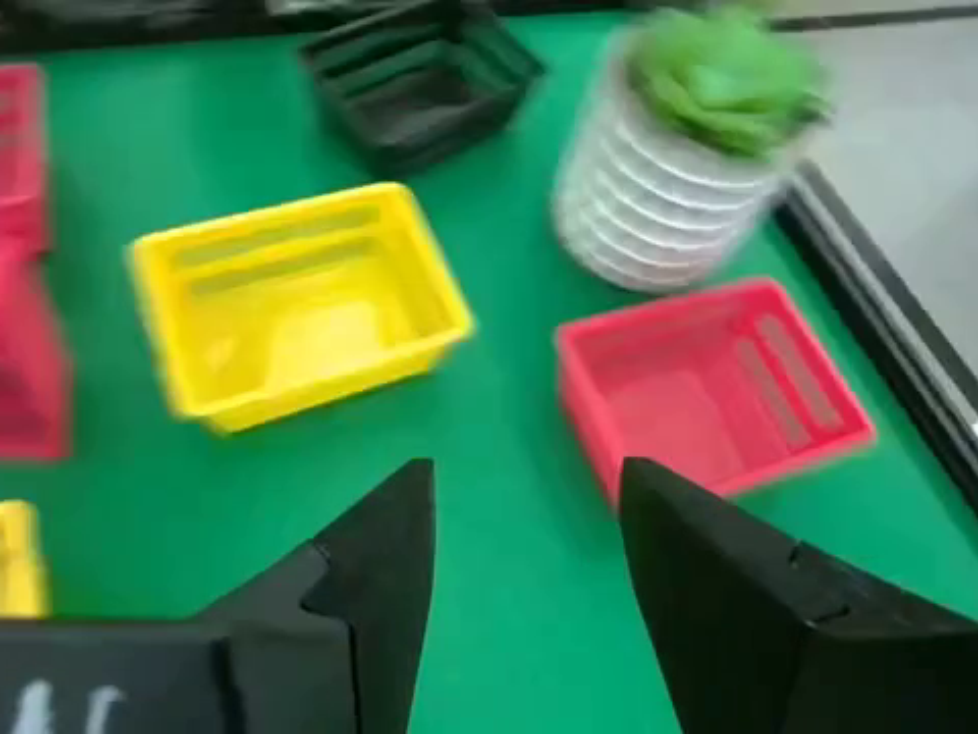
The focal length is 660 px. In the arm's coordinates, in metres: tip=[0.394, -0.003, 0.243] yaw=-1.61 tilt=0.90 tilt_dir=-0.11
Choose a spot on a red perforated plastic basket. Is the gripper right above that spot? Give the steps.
Red perforated plastic basket: at (718, 398)
Spot straight below the gripper: (440, 665)
Error right in the picture ≈ 0.171 m
Error up in the picture ≈ 0.156 m
Picture right, in the arm's axes = (cos(yaw), sin(yaw)) = (cos(-1.61), sin(-1.61)) = (-0.039, -0.999)
Picture up, in the arm's axes = (-sin(yaw), cos(yaw)) = (0.999, -0.039)
Move = error right · picture right + error up · picture up = 0.171 · (-0.039, -0.999) + 0.156 · (0.999, -0.039) = (0.149, -0.177) m
New position = tip + move = (0.394, -0.003) + (0.149, -0.177) = (0.543, -0.180) m
Length of the move = √(0.149² + (-0.177)²) = 0.231 m
Lined up (within 0.02 m)? 0.231 ≥ 0.02, so no
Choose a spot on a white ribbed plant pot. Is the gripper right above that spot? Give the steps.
White ribbed plant pot: at (675, 174)
Spot straight below the gripper: (440, 665)
Error right in the picture ≈ 0.116 m
Error up in the picture ≈ 0.233 m
Picture right, in the arm's axes = (cos(yaw), sin(yaw)) = (cos(-1.61), sin(-1.61)) = (-0.039, -0.999)
Picture up, in the arm's axes = (-sin(yaw), cos(yaw)) = (0.999, -0.039)
Move = error right · picture right + error up · picture up = 0.116 · (-0.039, -0.999) + 0.233 · (0.999, -0.039) = (0.228, -0.125) m
New position = tip + move = (0.394, -0.003) + (0.228, -0.125) = (0.622, -0.128) m
Length of the move = √(0.228² + (-0.125)²) = 0.260 m
Lined up (within 0.02 m)? 0.260 ≥ 0.02, so no
